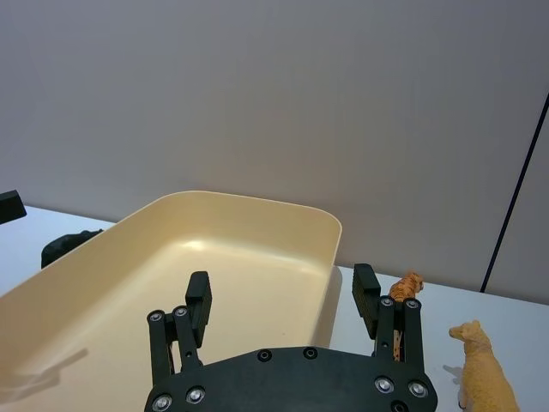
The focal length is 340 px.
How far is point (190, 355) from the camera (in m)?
0.131
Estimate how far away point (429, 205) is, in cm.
40.4
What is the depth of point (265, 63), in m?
0.390
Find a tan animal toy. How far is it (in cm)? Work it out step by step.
Pixel: (482, 373)
Edge pixels: (460, 379), (500, 364)
Apparent size = √((500 − 460)² + (379 − 364)²) = 43 px
Physical size ≈ 3.1 cm
Distance = focal length × physical size ÷ apparent size = 340 × 3.1 ÷ 43 = 24.5 cm
